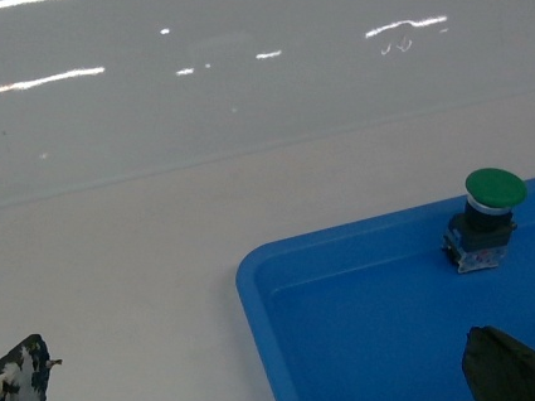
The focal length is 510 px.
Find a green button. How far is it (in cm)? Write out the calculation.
Pixel: (495, 188)
Opposite edges: (467, 187), (525, 187)
Size in the image = 525 - 467 = 58 px
True size ≈ 3.7 cm
Distance from the camera = focal length × true size / size in the image = 510 × 3.7 / 58 = 32.5 cm
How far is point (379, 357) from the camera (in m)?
0.339
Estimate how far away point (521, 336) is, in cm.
34.1
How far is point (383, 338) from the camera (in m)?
0.350
